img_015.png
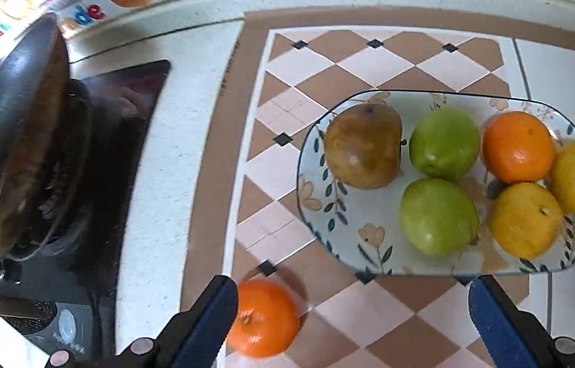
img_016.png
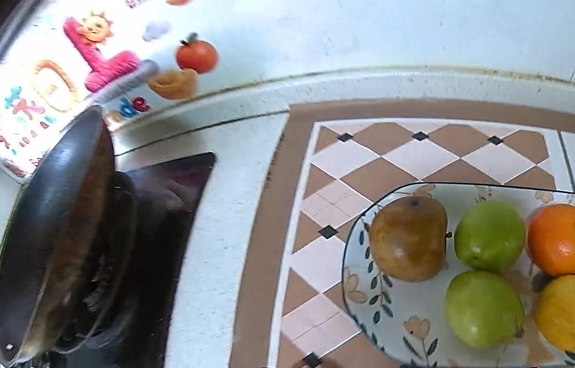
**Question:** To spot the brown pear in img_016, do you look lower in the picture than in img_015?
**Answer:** yes

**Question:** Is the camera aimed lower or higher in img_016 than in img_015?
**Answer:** higher

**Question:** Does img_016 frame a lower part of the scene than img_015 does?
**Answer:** no

